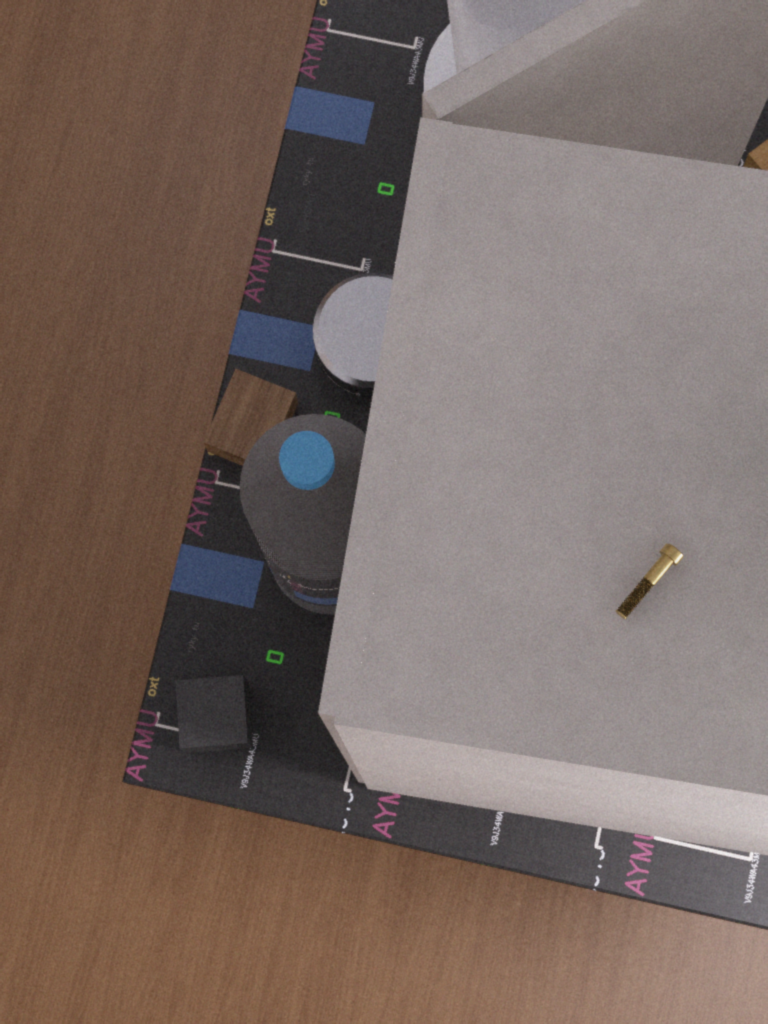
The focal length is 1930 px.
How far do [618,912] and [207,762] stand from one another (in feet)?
2.630

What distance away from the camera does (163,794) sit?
204.3 cm

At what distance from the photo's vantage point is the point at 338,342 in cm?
136.1

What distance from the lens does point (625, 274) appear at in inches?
32.99

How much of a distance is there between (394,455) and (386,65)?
2.253 feet

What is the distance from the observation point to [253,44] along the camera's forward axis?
7.227 ft

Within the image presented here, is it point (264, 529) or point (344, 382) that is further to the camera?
point (344, 382)

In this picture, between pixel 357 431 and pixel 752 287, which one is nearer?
pixel 752 287

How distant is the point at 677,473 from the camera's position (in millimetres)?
821

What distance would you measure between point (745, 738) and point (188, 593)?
0.635 metres

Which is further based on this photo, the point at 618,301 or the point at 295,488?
the point at 295,488

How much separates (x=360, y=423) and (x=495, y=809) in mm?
290

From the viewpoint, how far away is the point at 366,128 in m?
1.428

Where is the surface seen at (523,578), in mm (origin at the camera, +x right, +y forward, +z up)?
(59, 813, -28)

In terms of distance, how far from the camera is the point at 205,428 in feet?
6.948

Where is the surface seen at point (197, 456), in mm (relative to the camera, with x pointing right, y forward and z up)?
(-204, 2112, 61)

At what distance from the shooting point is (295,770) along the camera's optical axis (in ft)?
4.393
